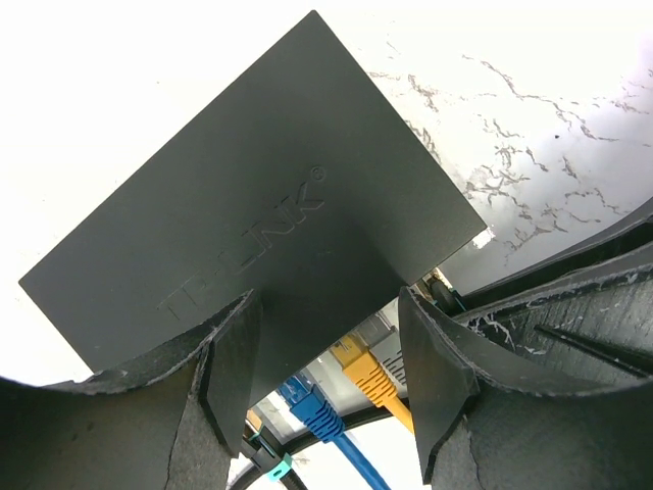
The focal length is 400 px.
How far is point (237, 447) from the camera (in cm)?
11.1
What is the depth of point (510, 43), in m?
0.159
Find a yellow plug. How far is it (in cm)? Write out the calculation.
Position in the image: (361, 366)
Edges: (365, 395), (389, 376)
Span in pixels = √((389 − 365)² + (395 − 376)²) = 31 px
Physical span ≈ 1.2 cm
Distance = focal length × physical span / span in pixels = 400 × 1.2 / 31 = 15.5 cm
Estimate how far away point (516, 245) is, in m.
0.167
